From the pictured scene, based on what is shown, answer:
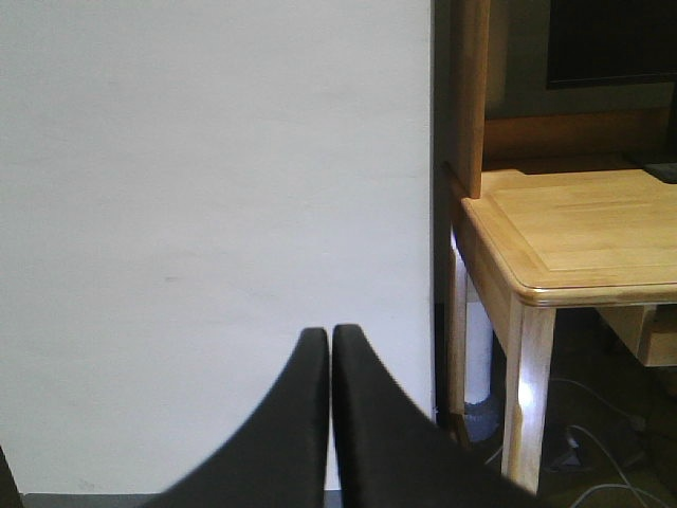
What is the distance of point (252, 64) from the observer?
772 mm

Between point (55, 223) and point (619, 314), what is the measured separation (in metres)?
0.847

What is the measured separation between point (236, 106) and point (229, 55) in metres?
0.073

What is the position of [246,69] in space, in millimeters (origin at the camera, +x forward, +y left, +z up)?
(775, 120, 237)

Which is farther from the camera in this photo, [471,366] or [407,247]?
[471,366]

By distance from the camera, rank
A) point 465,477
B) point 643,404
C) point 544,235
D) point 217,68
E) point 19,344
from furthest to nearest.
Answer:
point 643,404 → point 19,344 → point 217,68 → point 544,235 → point 465,477

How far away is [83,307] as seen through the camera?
3.092 feet

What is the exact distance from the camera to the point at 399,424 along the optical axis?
0.078 m

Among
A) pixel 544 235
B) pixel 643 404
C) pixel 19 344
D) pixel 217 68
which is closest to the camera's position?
pixel 544 235

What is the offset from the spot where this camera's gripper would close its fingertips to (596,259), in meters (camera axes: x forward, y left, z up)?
(0.503, -0.313, -0.004)

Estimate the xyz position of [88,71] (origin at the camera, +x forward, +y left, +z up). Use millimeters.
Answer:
(783, 354, 236)

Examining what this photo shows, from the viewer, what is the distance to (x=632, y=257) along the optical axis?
620mm

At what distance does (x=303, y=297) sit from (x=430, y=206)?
270 millimetres

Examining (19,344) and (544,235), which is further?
(19,344)

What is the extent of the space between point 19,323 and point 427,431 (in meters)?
1.065

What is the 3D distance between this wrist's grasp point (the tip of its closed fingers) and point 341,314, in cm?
81.8

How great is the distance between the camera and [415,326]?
0.932 m

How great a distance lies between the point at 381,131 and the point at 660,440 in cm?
107.9

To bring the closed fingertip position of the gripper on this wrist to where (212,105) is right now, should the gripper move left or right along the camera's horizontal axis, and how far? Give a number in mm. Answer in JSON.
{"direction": "left", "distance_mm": 176}

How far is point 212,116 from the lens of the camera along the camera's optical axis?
803 mm

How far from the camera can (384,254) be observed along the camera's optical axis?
0.880 m

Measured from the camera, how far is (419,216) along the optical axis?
2.792ft

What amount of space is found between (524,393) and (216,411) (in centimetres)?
61.1

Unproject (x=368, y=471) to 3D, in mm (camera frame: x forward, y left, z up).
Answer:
(66, -5, -30)

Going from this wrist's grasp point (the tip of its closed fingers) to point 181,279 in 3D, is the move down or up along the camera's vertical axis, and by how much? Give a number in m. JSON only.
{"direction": "down", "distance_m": 0.055}

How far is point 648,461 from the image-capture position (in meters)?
1.229

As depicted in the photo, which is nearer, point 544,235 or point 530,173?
point 544,235
